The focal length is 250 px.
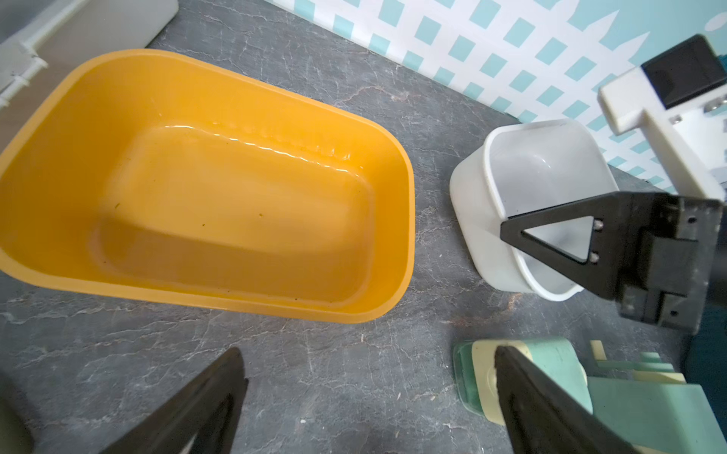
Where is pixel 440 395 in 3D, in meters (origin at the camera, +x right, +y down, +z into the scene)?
(0.067, 0.147, 0.227)

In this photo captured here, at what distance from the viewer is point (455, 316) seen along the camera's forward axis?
10.26 inches

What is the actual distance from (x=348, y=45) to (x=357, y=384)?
0.392m

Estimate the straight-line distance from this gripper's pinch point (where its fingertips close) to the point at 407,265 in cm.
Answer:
10.1

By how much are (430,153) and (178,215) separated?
11.17 inches

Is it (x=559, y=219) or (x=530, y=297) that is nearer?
(x=559, y=219)

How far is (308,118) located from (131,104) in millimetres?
132

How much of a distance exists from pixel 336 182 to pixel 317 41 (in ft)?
0.686

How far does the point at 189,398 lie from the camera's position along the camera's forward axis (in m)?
0.071

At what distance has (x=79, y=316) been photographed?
0.168 m

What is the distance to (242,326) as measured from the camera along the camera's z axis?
0.197 metres

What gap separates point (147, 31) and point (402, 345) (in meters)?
0.372

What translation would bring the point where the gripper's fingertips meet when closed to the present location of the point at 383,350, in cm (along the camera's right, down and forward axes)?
(1.5, 5.7, 13.0)

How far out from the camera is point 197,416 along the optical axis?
74 mm

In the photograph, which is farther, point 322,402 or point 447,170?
point 447,170

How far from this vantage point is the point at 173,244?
0.198m

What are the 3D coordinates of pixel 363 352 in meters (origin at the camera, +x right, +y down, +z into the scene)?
(-0.003, 0.107, 0.219)

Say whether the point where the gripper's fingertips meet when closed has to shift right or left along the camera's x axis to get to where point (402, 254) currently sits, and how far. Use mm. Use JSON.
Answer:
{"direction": "right", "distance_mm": 28}

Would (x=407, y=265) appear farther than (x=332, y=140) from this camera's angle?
No

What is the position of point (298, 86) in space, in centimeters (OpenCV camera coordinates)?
(-8.1, -15.0, 30.5)

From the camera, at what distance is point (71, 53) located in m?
0.180

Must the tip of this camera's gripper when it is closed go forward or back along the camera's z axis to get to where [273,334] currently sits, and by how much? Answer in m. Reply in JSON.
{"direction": "forward", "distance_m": 0.107}

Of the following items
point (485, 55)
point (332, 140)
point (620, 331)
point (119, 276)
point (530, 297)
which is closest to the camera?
point (119, 276)

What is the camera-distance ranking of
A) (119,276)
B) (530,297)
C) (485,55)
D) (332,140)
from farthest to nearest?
(485,55) → (530,297) → (332,140) → (119,276)

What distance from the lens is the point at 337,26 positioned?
38.6 cm

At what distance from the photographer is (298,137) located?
0.244 metres

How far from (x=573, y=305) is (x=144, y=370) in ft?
1.446
